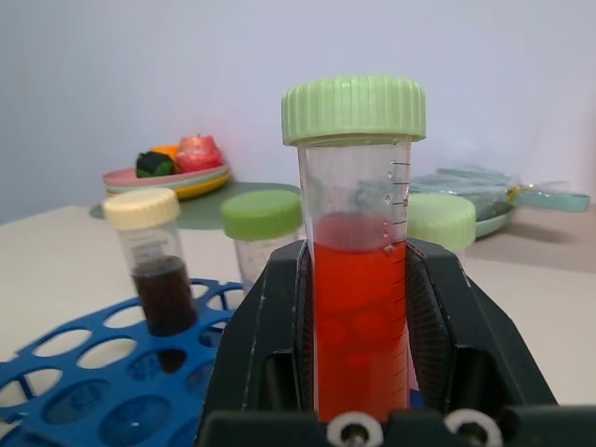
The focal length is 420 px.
the green cap at 356,116 range from camera	7.7 cm
the green cap at 356,116 real-world length	3.0 cm
the green cap at 356,116 span across	1.1 cm
